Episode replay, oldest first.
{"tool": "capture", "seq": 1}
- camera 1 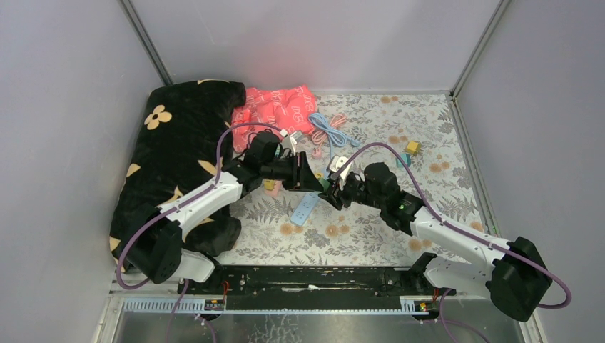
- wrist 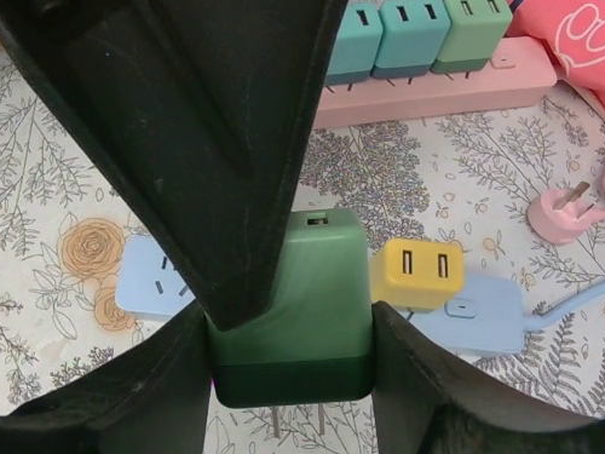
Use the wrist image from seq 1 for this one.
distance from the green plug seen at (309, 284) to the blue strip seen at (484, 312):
20.8cm.
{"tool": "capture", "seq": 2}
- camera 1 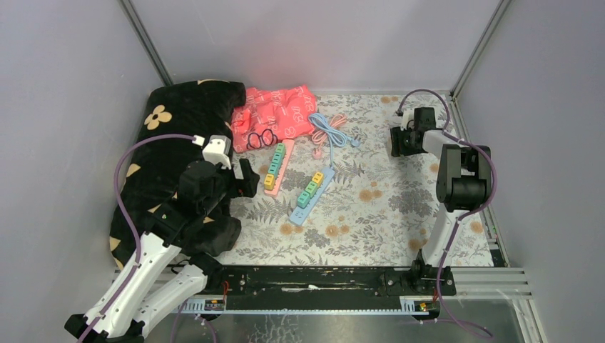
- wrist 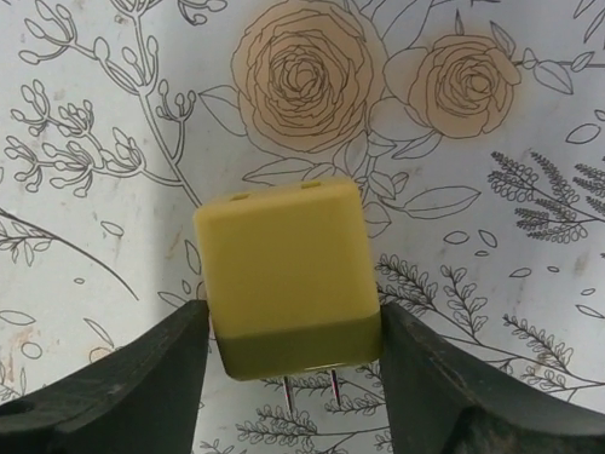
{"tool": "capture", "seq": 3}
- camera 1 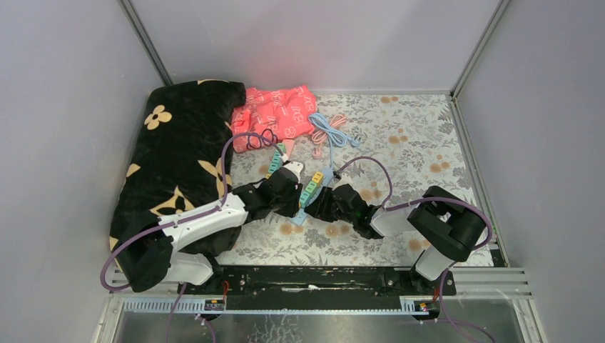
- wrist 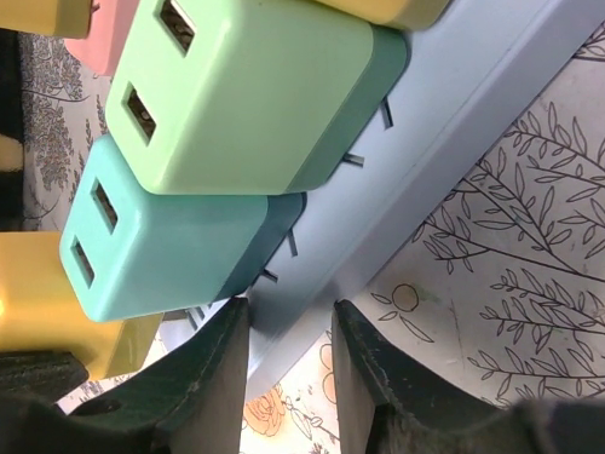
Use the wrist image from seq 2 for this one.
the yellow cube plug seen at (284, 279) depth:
12.9cm.
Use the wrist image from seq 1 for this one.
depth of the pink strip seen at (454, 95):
35.6cm.
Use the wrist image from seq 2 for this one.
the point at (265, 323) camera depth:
13.1cm.
